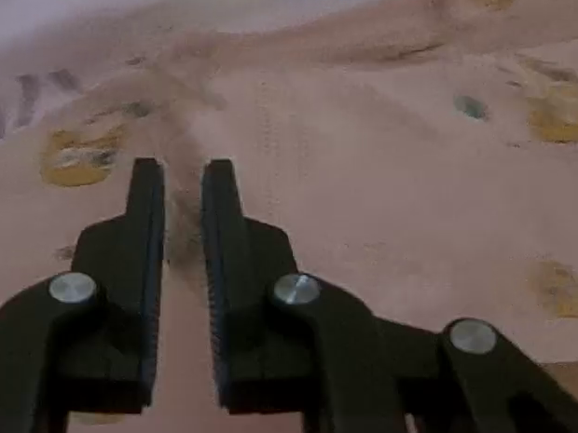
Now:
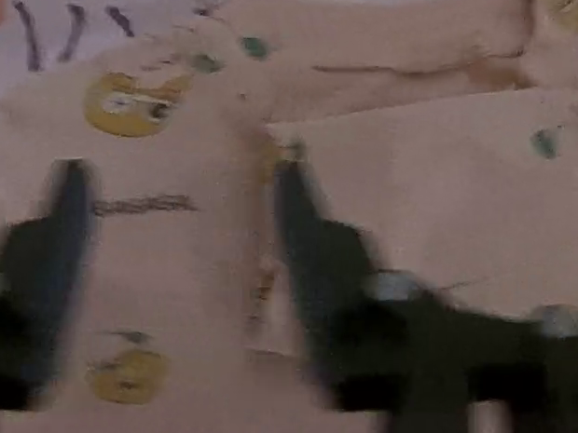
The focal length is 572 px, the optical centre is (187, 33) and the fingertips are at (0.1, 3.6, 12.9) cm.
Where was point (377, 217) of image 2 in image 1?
[314, 216]
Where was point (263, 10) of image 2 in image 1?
[189, 50]
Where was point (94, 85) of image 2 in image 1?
[45, 145]
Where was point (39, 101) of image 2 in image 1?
[0, 167]
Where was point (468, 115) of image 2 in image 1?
[394, 99]
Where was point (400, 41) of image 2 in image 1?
[320, 53]
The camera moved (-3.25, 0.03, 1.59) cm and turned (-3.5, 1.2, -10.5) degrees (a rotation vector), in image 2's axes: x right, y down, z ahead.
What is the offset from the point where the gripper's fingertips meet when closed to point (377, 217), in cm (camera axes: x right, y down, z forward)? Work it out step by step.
Same point in image 1: (314, 216)
Lens distortion: too large to triangulate
Depth by eye ≈ 16.0 cm
Right of the camera ≈ 5.8 cm
Down from the camera ≈ 5.6 cm
Offset = (right, down, depth) - fingertips = (5.8, 5.6, 16.0) - (0.1, 3.6, 12.9) = (5.7, 2.0, 3.1) cm
Is that point where the fingertips would close? no
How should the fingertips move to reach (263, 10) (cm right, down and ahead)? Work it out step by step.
Same point in image 1: (189, 50)
Lens distortion: small
Without the rotation = (189, 50) rotated by (3.5, -1.2, 10.5) degrees = (177, 14)
Shift in x = 177 - 263 = -86 px
Pixels from centre = 177 - 187 = -10 px
Depth = (focal length · move right - pixels from centre · move ahead) / shift = (572 · (-3.25) - (-10) · 1.59) / (-86) = (-1859 - (-15.9)) / (-86) = -1843.1 / (-86) = 21.4 cm
Right of the camera = (x - centre x) · depth / focal length = (263 - 187) · 21.4 / 572 = 2.8 cm
Down from the camera = (y - centre y) · depth / focal length = (10 - 33) · 21.4 / 572 = -0.9 cm
Offset = (right, down, depth) - fingertips = (2.8, -0.9, 21.4) - (0.1, 3.6, 12.9) = (2.7, -4.5, 8.5) cm
Is that point where the fingertips would close? no
